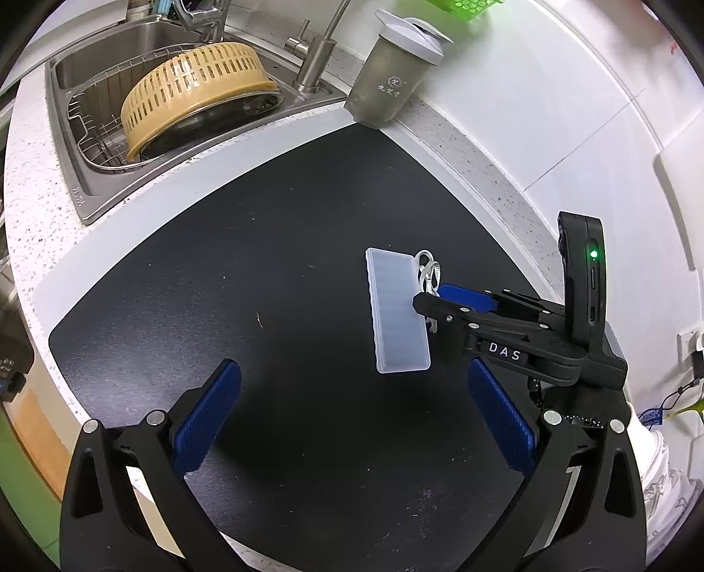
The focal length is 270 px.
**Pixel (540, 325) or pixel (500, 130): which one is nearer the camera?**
pixel (540, 325)

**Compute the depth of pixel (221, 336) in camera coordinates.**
16.3 cm

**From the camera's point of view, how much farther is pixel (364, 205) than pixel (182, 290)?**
10.6 cm

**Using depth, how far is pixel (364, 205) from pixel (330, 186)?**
4.0 cm

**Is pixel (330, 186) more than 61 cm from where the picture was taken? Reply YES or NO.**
NO

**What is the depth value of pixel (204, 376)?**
14.8 cm

